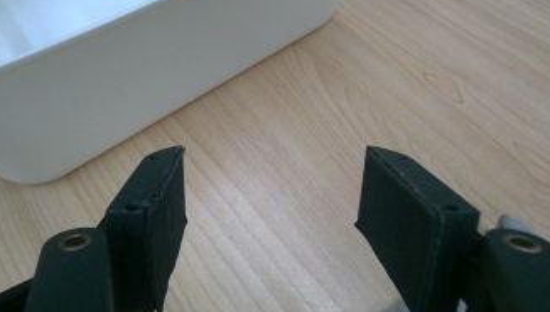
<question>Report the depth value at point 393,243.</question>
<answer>about 8.8 cm</answer>
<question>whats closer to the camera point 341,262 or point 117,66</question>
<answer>point 117,66</answer>
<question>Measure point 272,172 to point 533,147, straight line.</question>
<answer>about 15.9 cm</answer>
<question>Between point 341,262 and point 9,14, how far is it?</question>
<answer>about 31.2 cm</answer>
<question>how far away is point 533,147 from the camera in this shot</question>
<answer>about 23.4 cm</answer>
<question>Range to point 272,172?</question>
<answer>about 21.6 cm</answer>
